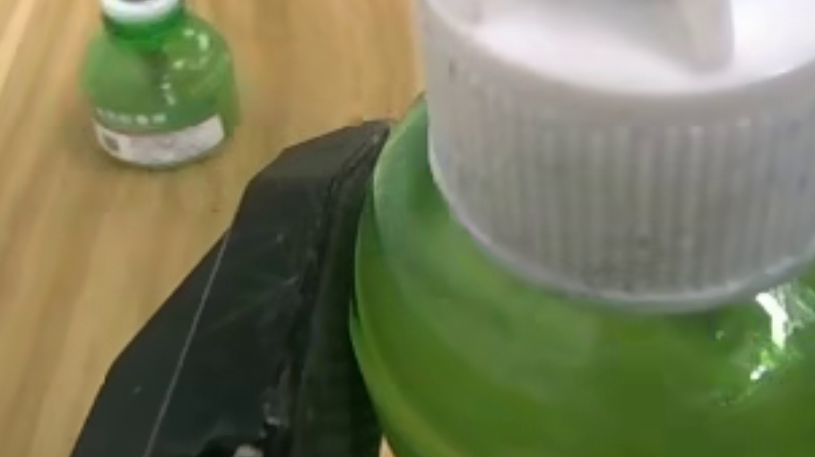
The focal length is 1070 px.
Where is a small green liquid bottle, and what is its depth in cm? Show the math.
Position in the image: (154, 76)
Opposite edges: (87, 55), (212, 24)
Apparent span = √((212 − 87)² + (55 − 24)²) = 129 px
Physical span ≈ 3.6 cm
Depth = focal length × physical span ÷ apparent span = 1070 × 3.6 ÷ 129 = 29.9 cm
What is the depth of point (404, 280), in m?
0.068
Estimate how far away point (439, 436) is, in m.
0.066
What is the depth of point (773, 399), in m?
0.063
